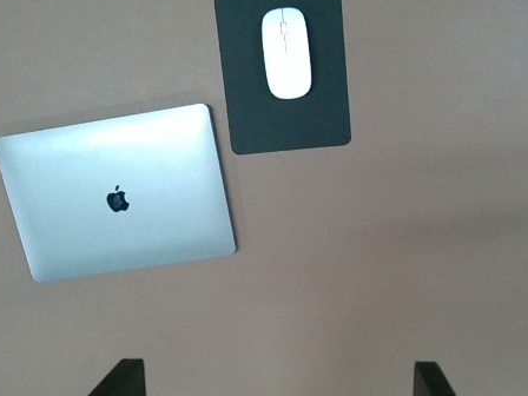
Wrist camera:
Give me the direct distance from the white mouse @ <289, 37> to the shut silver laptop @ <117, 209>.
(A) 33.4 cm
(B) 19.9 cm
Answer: (A) 33.4 cm
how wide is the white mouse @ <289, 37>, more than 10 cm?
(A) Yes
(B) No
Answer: (B) No
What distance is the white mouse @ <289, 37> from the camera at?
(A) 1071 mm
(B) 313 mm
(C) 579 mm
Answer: (C) 579 mm
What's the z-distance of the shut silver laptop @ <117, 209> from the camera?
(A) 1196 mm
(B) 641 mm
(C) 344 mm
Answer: (B) 641 mm
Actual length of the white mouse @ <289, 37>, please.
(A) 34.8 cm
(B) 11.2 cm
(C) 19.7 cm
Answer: (B) 11.2 cm
